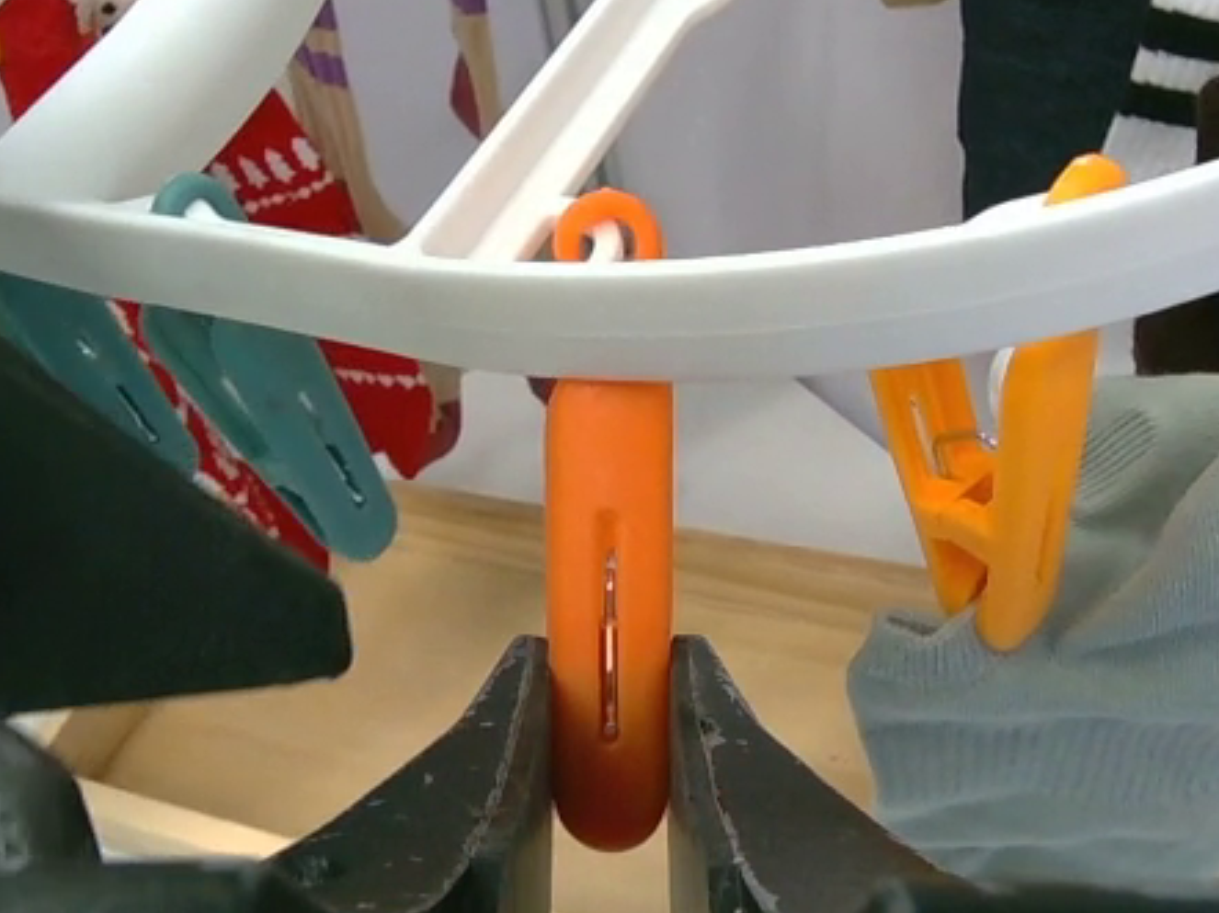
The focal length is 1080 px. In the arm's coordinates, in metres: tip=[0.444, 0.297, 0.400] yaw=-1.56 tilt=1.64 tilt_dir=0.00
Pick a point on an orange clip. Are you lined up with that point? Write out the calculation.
Orange clip: at (610, 431)
Going straight down, the gripper lands at: (610, 641)
Offset right in the picture ≈ 0.004 m
Offset up in the picture ≈ 0.007 m
Picture right, in the arm's axes = (cos(yaw), sin(yaw)) = (cos(-1.56), sin(-1.56)) = (0.011, -1.000)
Picture up, in the arm's axes = (-sin(yaw), cos(yaw)) = (1.000, 0.011)
Move = offset right × picture right + offset up × picture up = 0.004 × (0.011, -1.000) + 0.007 × (1.000, 0.011) = (0.007, -0.004) m
Goal = tip + move = (0.444, 0.297) + (0.007, -0.004) = (0.451, 0.293) m
Length of the move = √(0.007² + (-0.004)²) = 0.008 m
Lined up (within 0.02 m)? 0.008 < 0.02, so yes
